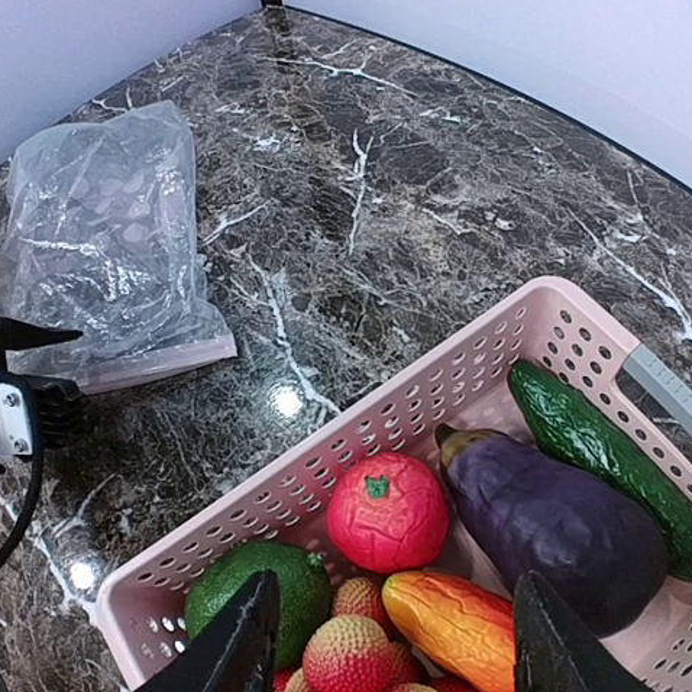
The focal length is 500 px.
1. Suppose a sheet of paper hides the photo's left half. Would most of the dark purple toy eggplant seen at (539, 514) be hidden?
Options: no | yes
no
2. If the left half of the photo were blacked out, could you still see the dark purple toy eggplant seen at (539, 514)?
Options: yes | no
yes
